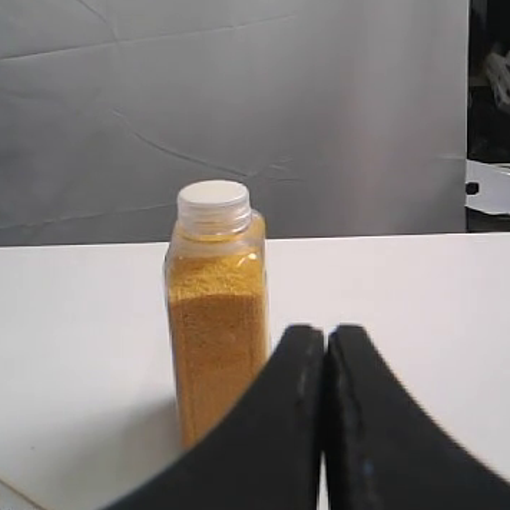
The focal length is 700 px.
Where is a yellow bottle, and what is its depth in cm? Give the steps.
Location: (215, 310)
Edge pixels: (168, 316), (267, 313)
Apparent size = √((267 - 168)² + (316 - 313)²) = 99 px
Physical size ≈ 5.3 cm
Depth = focal length · physical size / apparent size = 700 · 5.3 / 99 = 37.5 cm
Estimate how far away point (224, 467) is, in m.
0.072
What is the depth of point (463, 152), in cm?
100.6
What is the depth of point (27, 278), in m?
0.650
